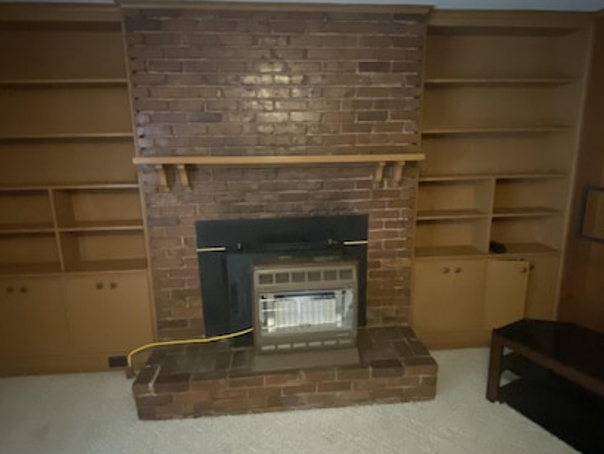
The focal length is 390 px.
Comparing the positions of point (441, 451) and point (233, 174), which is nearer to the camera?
point (441, 451)

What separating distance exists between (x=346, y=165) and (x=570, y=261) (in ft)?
5.85

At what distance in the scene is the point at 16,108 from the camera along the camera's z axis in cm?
263

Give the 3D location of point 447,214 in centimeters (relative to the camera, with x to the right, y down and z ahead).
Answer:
(107, -9, 282)

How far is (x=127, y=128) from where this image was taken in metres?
2.69

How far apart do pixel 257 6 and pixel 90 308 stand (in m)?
2.19

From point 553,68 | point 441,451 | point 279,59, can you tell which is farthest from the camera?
point 553,68

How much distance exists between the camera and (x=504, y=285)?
9.25ft

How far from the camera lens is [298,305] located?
7.58 feet

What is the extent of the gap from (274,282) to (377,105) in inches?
51.6

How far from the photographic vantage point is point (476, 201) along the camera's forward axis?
118 inches

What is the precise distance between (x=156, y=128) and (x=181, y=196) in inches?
17.4

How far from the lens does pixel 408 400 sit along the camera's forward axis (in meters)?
2.33

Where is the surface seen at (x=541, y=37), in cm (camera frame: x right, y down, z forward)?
(175, -138, 278)

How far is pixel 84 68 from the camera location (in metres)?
2.60

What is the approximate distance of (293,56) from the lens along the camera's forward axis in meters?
2.39

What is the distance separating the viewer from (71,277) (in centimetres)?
260

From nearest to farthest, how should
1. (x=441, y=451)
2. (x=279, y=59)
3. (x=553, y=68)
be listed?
(x=441, y=451) → (x=279, y=59) → (x=553, y=68)

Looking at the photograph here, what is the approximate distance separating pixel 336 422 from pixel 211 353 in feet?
2.87

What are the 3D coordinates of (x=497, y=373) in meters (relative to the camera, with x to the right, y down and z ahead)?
(1.16, 0.86, 2.26)

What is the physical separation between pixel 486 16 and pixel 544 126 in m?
0.87
